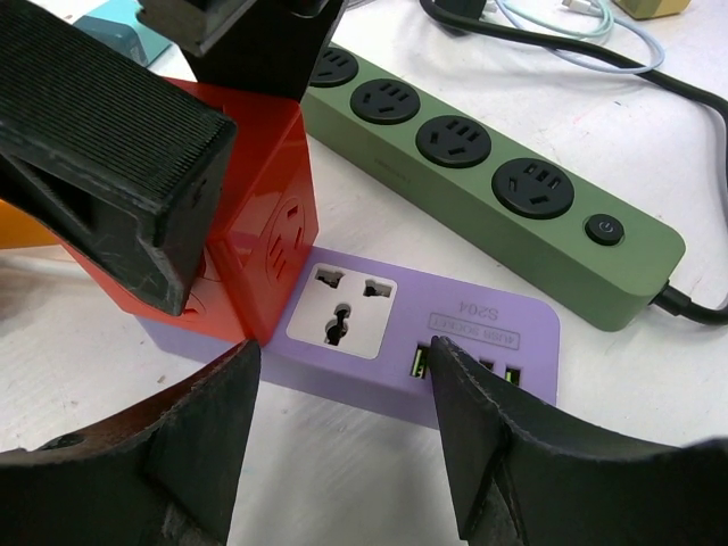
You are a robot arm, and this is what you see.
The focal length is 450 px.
Which way should I push the red cube socket to get it closer to the purple power strip: right or left, from the camera's view?
Answer: right
If this photo were turned upside down, would the red cube socket show up to the right or left of the purple power strip?
Answer: right
Suppose the gripper picks items starting from the bottom of the frame and working up. Which of the red cube socket or the purple power strip does it pick second?
Answer: the red cube socket
